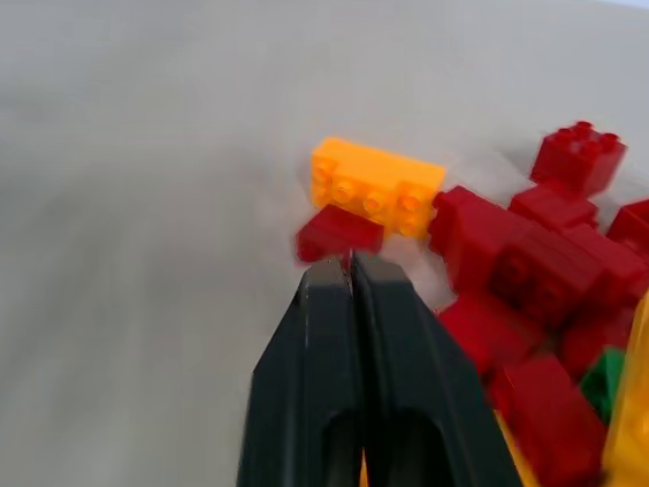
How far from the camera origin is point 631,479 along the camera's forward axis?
3.80 inches

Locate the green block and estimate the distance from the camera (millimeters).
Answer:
(602, 379), 131 millimeters

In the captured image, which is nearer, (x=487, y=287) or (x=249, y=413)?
(x=249, y=413)

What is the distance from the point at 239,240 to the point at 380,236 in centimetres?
6.4

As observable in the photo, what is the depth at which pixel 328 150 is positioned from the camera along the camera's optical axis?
21.1 cm

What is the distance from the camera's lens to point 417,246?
8.18 inches

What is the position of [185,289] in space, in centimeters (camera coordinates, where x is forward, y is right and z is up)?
(18.6, -5.7, -1.9)

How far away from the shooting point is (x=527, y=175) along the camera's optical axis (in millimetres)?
253

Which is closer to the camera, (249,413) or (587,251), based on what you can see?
(249,413)

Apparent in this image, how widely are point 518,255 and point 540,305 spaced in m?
0.020

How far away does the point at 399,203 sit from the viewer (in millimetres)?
201

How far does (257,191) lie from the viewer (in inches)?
9.17

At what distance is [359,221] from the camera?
0.650 feet

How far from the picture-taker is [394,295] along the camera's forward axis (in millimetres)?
73

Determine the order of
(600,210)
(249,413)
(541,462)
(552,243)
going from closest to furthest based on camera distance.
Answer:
(249,413) → (541,462) → (552,243) → (600,210)

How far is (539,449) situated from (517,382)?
0.020 meters

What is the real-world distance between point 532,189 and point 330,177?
0.303 feet

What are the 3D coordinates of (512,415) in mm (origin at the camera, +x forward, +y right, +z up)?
(131, 54, -50)
